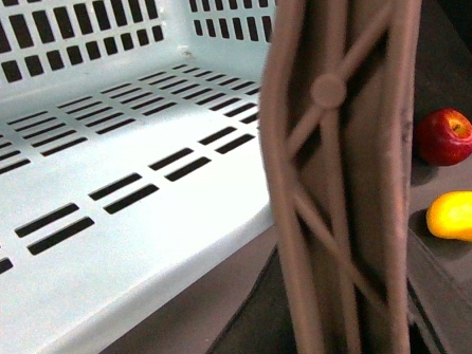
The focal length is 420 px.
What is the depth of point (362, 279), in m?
0.07
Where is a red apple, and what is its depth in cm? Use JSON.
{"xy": [445, 135], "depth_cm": 56.6}
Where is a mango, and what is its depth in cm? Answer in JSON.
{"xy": [467, 216], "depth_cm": 51.7}
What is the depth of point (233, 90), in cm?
29.1
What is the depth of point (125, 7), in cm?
32.5
